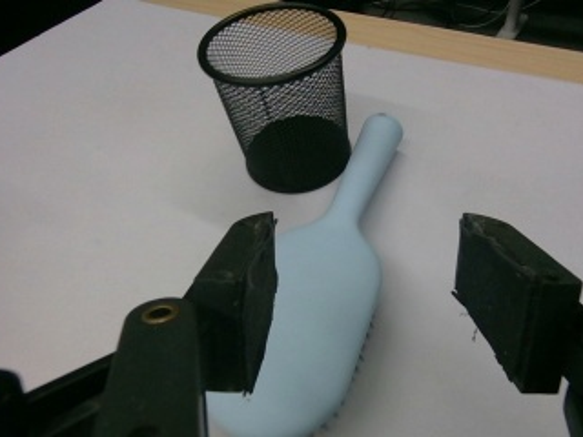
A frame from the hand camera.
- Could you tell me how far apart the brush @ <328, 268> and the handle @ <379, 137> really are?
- 11.6 centimeters
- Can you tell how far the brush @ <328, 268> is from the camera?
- 20.6 centimeters
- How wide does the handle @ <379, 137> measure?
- 2.3 centimeters
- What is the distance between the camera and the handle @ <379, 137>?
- 27.8 centimeters
